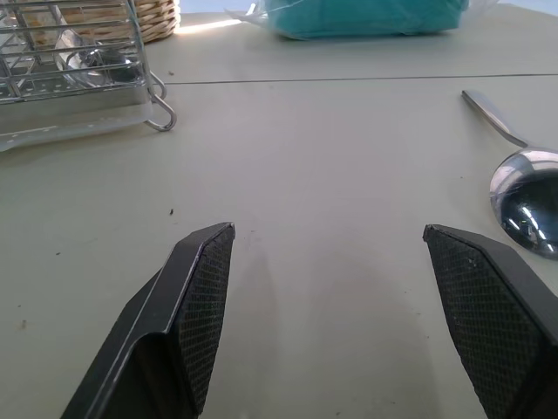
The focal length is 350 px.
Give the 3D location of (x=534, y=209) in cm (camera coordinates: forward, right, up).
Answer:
(13.5, 10.3, 0.0)

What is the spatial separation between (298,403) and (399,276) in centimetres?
5.2

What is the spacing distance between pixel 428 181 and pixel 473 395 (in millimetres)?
100

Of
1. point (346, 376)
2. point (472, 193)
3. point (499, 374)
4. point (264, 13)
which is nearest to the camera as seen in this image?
point (499, 374)

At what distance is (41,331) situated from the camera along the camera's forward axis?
0.103 metres

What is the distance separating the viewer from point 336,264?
0.120 meters

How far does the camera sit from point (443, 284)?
0.087 metres

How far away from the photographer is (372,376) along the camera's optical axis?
0.089 meters

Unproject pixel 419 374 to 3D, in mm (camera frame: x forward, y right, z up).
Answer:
(85, 36, -42)

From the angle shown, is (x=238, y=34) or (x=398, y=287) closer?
(x=398, y=287)

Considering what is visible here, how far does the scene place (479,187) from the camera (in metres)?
0.154

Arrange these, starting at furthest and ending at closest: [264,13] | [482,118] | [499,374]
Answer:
1. [264,13]
2. [482,118]
3. [499,374]

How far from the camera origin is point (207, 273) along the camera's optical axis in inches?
2.91

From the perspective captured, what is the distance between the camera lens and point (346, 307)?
4.20 inches

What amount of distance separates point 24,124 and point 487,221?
0.236m

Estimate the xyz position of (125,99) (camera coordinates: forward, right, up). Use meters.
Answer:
(0.202, -0.089, 0.065)

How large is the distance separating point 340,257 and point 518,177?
0.282ft

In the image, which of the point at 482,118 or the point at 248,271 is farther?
the point at 482,118

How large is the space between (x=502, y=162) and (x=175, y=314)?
0.160 metres

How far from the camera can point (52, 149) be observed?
0.631 feet

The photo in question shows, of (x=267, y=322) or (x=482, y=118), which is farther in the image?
(x=482, y=118)

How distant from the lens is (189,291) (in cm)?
6.5

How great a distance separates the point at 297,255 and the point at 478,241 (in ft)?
0.203
